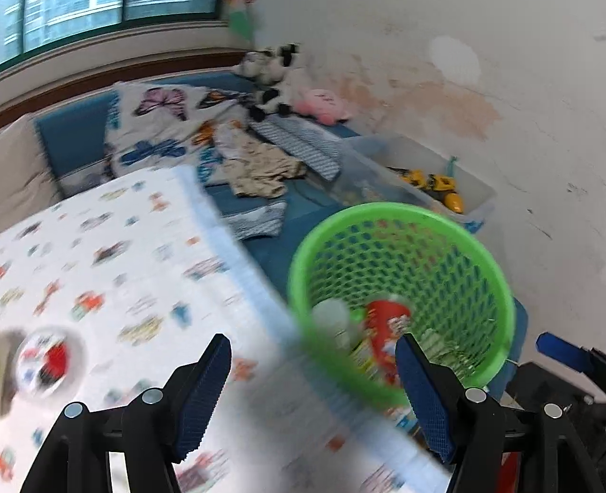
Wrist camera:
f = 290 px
Input: Please identify which of the spot at (272,201) and the spot at (249,83) is nearest the camera. Tell me briefly.
Output: The spot at (272,201) is closest.
Input: How far off is the spot at (323,483) from whoever took this picture, in m? Tell me briefly.
Output: Approximately 0.173m.
Input: Is the spot at (173,338) at a shallower depth than the spot at (397,71)?
Output: Yep.
Input: Report the point-to-point distance between the spot at (397,71) and the spot at (272,201). Measure in m. Tell me briefly.
Output: ~0.644m
Input: what depth is the spot at (560,243) at
Measure in m. Tell me briefly.
Output: I'd say 0.616m.
